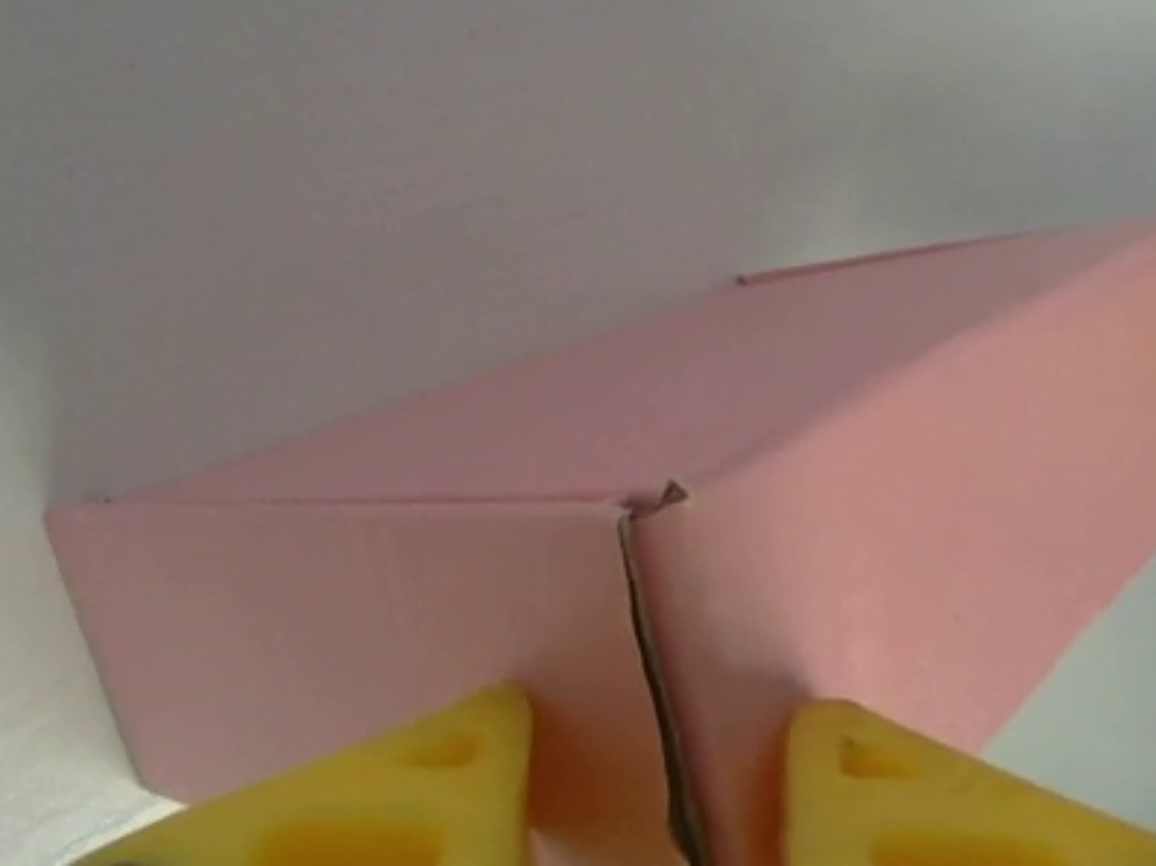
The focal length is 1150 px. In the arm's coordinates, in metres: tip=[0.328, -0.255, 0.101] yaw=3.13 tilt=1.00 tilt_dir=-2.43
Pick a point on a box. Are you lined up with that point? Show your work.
Box: at (896, 425)
Going straight down, the gripper lands at: (676, 759)
Error right in the picture: about 0.021 m
Error up in the picture: about 0.028 m
Picture right, in the arm's axes = (cos(yaw), sin(yaw)) = (cos(3.13), sin(3.13)) = (-1.000, 0.012)
Picture up, in the arm's axes = (-sin(yaw), cos(yaw)) = (-0.012, -1.000)
Move = error right * picture right + error up * picture up = 0.021 * (-1.000, 0.012) + 0.028 * (-0.012, -1.000) = (-0.021, -0.028) m
New position = tip + move = (0.328, -0.255) + (-0.021, -0.028) = (0.307, -0.283) m
Distance to move = sqrt((-0.021)^2 + (-0.028)^2) = 0.035 m
Lined up (within 0.02 m)? 0.035 >= 0.02, so no
